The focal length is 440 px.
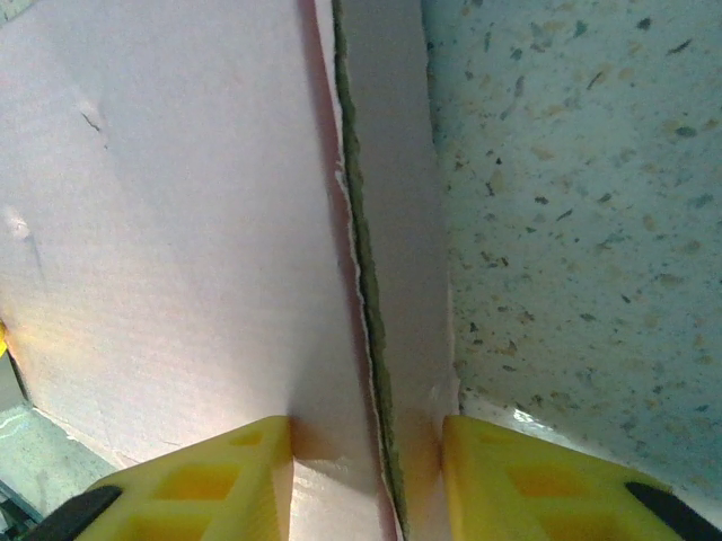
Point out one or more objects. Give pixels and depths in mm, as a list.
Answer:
- box (169,225): 103 mm

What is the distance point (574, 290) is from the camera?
0.084 meters

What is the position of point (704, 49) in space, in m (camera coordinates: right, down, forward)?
(0.049, -0.033, 0.063)

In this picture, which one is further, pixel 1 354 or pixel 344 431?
pixel 1 354

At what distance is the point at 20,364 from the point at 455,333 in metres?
0.299

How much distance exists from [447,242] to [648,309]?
0.039 metres

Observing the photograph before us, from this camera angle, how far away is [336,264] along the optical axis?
0.242 ft

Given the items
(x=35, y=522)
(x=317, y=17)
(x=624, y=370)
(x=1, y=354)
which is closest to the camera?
(x=317, y=17)

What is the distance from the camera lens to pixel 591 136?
0.074 m

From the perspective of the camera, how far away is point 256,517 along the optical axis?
0.216 ft

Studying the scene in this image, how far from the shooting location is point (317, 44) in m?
0.063

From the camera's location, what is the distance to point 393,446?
0.271ft

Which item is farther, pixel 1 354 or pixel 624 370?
pixel 1 354

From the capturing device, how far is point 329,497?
0.098m

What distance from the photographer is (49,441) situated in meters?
0.336

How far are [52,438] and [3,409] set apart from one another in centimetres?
4.2

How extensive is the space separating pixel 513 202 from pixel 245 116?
52 mm

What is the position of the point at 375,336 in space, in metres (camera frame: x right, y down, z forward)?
(0.002, 0.011, 0.077)
